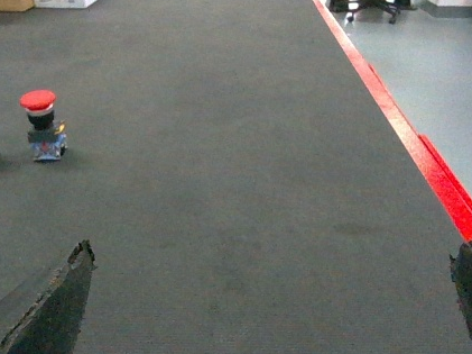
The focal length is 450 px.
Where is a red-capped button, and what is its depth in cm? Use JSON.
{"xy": [38, 99], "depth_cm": 49.4}
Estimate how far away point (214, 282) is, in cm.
37.3
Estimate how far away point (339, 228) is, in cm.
43.2
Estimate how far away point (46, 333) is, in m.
0.079
